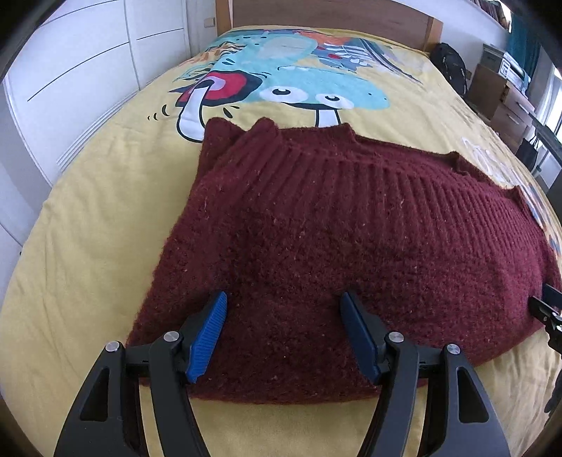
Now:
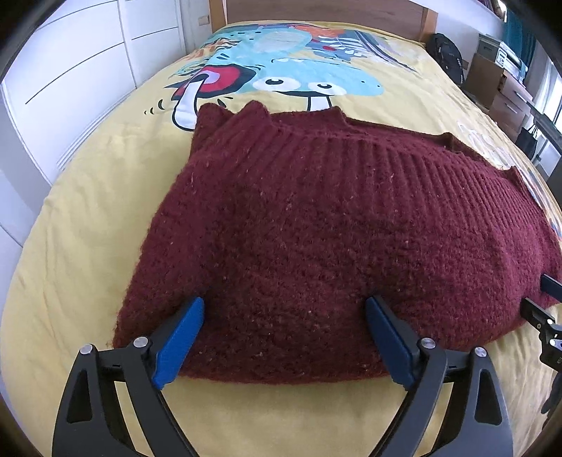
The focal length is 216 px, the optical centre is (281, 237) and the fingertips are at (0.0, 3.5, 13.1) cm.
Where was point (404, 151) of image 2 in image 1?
[413, 174]
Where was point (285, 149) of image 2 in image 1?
[296, 172]
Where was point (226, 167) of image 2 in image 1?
[239, 191]
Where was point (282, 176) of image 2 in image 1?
[295, 202]
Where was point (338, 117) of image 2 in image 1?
[347, 135]
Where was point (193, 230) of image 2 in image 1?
[207, 258]
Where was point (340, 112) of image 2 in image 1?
[349, 130]
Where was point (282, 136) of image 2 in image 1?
[293, 158]
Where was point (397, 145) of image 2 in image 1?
[406, 168]
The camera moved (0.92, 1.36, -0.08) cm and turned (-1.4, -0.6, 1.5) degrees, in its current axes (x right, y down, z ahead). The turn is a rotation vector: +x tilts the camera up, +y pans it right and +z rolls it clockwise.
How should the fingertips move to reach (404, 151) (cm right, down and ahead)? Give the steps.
Same point in image 1: (413, 174)
Lens distortion: too large to triangulate
Estimated depth ~ 15.5 cm
Right of the camera ~ 10.7 cm
Down from the camera ~ -7.5 cm
Offset = (right, down, depth) - fingertips = (10.7, -7.5, 15.5) - (0.0, 3.5, 13.1) = (10.7, -11.0, 2.4) cm
Is that point where the fingertips would close? no
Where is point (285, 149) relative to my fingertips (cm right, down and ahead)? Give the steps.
Same point in image 1: (296, 172)
Lens distortion: too large to triangulate
Estimated depth ~ 15.5 cm
Right of the camera ~ 0.2 cm
Down from the camera ~ -6.8 cm
Offset = (right, down, depth) - fingertips = (0.2, -6.8, 15.5) - (0.0, 3.5, 13.1) = (0.2, -10.3, 2.4) cm
Is that point where the fingertips would close? no
